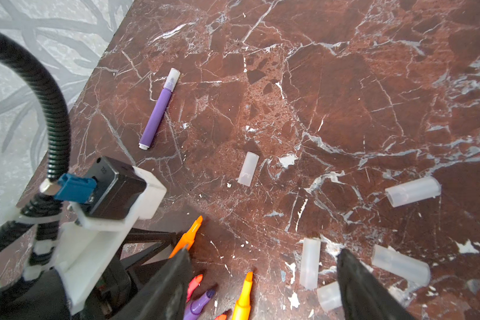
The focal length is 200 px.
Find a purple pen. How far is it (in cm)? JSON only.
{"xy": [162, 103], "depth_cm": 33.0}
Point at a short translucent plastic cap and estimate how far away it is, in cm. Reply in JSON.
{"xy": [425, 188], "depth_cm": 16.3}
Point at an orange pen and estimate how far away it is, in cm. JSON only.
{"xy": [187, 239], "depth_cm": 23.2}
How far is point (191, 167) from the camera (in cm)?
27.6
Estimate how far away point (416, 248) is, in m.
0.162
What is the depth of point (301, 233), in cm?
19.8
